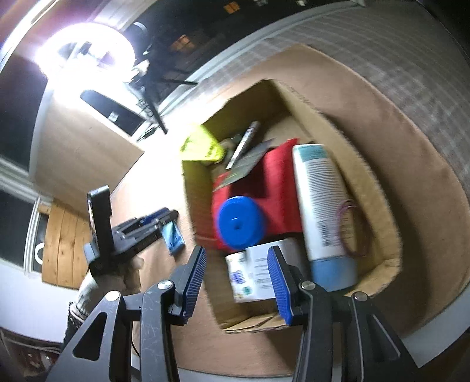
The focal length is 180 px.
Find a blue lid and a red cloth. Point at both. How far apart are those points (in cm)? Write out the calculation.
Blue lid: pixel (241, 222), depth ≈ 16.2 cm
Red cloth: pixel (273, 182), depth ≈ 17.1 cm
Offset in the image plane ≈ 4.8 cm
Depth offset = 17.1 - 16.2 = 0.9 cm
Straight-line distance = sqrt(offset in the image plane^2 + depth offset^2) = sqrt(4.8^2 + 0.9^2) = 4.9 cm
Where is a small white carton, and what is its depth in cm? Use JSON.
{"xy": [256, 273], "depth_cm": 14.4}
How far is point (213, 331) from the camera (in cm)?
20.9
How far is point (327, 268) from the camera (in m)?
0.13
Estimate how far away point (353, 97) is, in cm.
18.6
